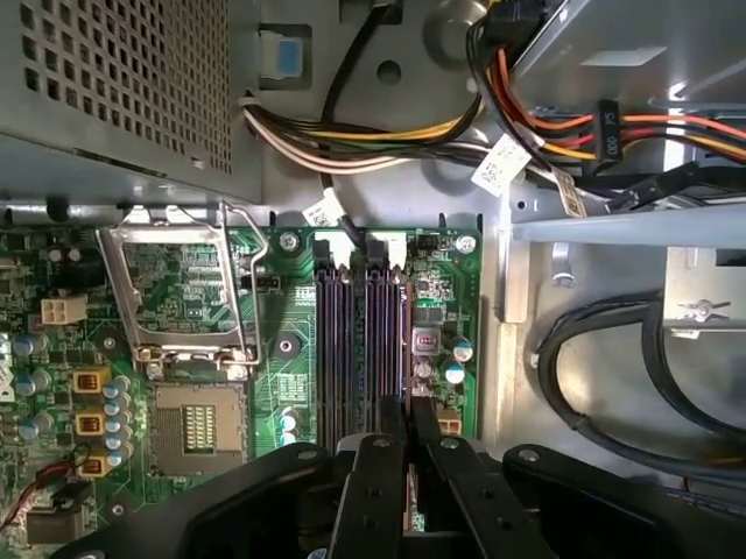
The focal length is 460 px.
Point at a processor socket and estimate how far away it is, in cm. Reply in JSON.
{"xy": [198, 420], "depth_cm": 19.5}
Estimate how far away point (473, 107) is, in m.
0.17
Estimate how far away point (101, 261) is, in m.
0.19
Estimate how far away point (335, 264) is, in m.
0.18
